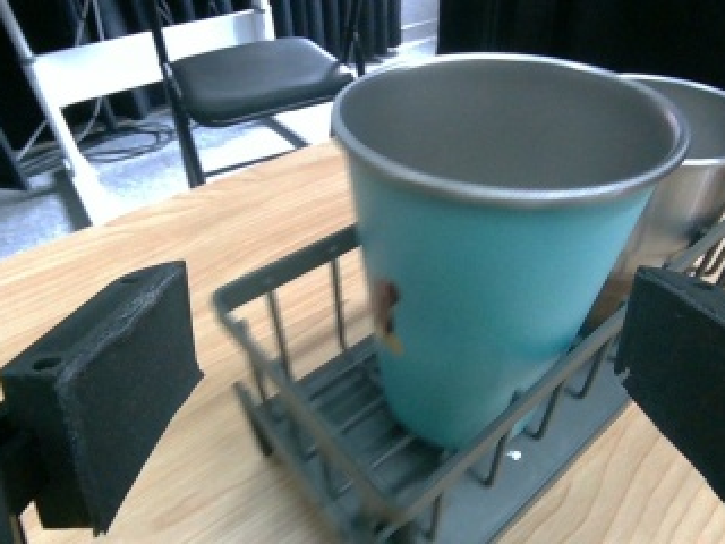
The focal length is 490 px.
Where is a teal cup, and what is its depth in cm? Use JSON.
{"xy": [510, 150], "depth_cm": 16.5}
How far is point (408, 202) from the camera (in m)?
0.105
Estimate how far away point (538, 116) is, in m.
0.157
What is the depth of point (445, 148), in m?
0.167
